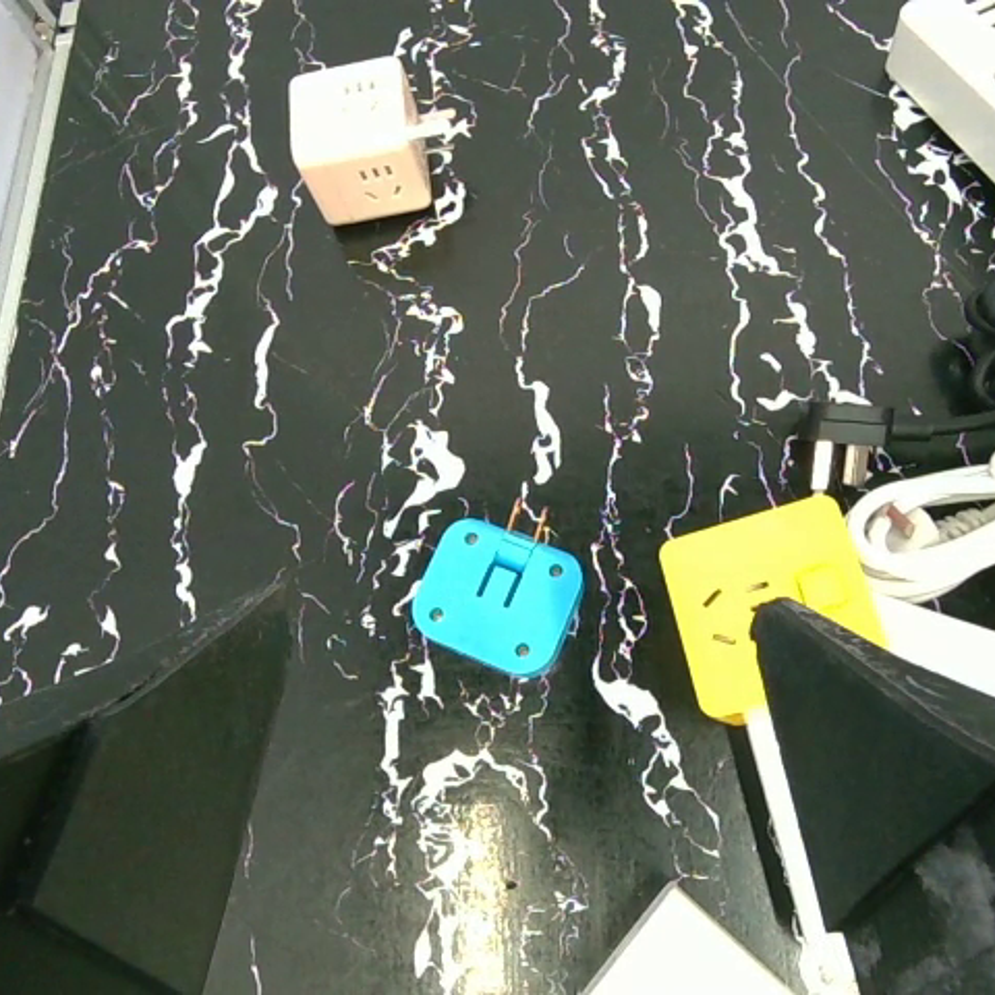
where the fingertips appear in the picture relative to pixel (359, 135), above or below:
below
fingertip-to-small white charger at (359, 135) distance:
31.8 centimeters
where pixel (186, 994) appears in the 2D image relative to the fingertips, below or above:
below
